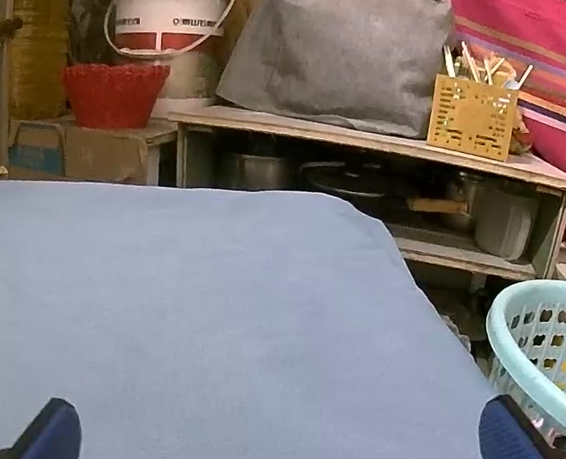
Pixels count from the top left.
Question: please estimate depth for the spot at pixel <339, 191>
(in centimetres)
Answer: Roughly 92.8 centimetres.

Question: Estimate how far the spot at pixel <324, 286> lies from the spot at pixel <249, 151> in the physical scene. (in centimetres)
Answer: Roughly 68.4 centimetres.

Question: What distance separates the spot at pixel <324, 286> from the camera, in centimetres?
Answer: Roughly 39.0 centimetres.

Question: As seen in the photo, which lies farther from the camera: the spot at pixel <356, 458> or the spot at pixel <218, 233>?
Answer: The spot at pixel <218, 233>.

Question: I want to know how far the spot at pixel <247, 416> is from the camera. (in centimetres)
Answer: Roughly 23.5 centimetres.

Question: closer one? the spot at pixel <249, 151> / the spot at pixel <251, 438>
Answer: The spot at pixel <251, 438>.

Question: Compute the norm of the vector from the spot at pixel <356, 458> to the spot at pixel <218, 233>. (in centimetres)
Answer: Roughly 30.3 centimetres.

